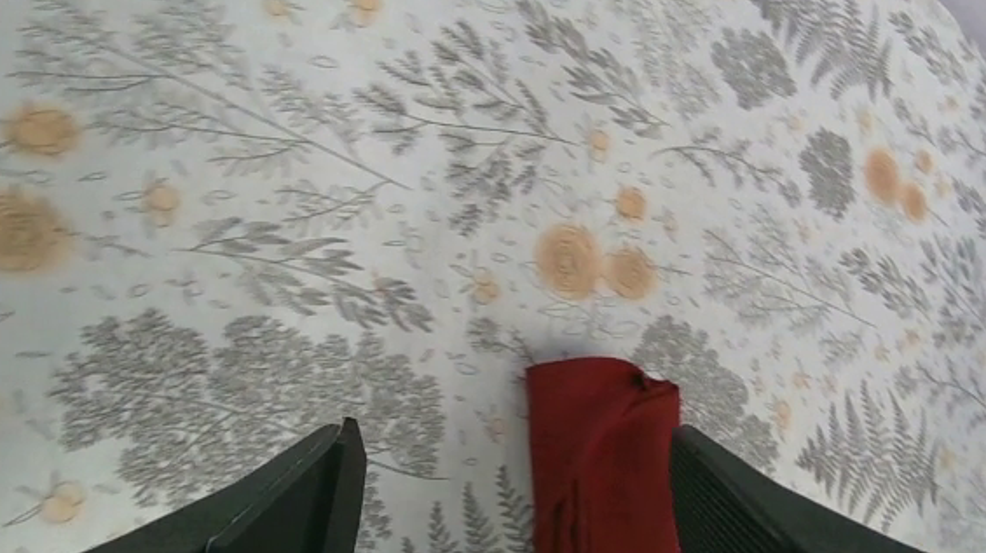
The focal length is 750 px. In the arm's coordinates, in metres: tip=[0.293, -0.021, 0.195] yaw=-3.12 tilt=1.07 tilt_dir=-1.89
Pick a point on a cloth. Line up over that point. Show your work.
Cloth: at (602, 412)
Going straight down, the gripper lands at: (282, 422)
Offset right in the picture ≈ 0.151 m
Offset up in the picture ≈ 0.004 m
Picture right, in the arm's axes = (cos(yaw), sin(yaw)) = (cos(-3.12), sin(-3.12)) = (-1.000, -0.022)
Picture up, in the arm's axes = (-sin(yaw), cos(yaw)) = (0.022, -1.000)
Move = offset right × picture right + offset up × picture up = 0.151 × (-1.000, -0.022) + 0.004 × (0.022, -1.000) = (-0.151, -0.007) m
Goal = tip + move = (0.293, -0.021) + (-0.151, -0.007) = (0.142, -0.028) m
Distance to move = √((-0.151)² + (-0.007)²) = 0.151 m
Lined up before the move (within 0.02 m)? 0.151 ≥ 0.02, so no
